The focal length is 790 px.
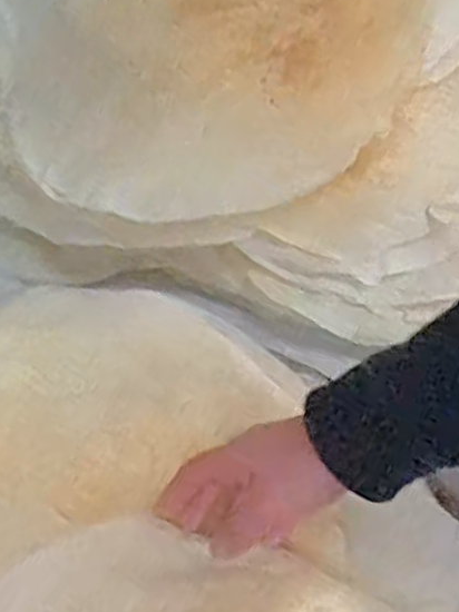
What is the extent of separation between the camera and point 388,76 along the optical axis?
549 mm

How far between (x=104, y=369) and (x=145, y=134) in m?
0.169

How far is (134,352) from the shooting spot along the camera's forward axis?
55.3 centimetres

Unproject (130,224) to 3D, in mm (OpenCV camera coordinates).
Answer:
(-70, -58, 557)

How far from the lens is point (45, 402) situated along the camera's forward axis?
21.49 inches

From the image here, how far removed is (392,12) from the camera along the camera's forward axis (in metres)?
0.546

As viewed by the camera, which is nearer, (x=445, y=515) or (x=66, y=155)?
(x=445, y=515)

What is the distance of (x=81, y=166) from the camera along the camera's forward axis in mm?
566

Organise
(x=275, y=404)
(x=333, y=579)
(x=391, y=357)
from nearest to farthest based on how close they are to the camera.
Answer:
(x=391, y=357), (x=333, y=579), (x=275, y=404)

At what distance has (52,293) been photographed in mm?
587

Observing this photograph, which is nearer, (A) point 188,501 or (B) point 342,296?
(A) point 188,501

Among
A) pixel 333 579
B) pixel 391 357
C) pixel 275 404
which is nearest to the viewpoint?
pixel 391 357

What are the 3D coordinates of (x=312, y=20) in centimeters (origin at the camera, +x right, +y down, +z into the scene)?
(5.9, -20.2, 54.0)

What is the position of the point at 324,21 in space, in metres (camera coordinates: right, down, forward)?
(0.067, -0.201, 0.540)

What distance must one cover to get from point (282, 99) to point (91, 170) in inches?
5.75

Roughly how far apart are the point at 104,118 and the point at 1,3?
0.474ft

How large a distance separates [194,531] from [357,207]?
0.246 metres

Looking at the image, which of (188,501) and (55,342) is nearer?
(188,501)

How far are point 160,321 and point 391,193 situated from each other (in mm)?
188

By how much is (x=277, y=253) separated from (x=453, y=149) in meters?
0.148

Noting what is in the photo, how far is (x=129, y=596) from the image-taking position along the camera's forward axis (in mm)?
505

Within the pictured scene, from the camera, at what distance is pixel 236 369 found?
54.9 cm

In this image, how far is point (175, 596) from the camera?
1.650 feet
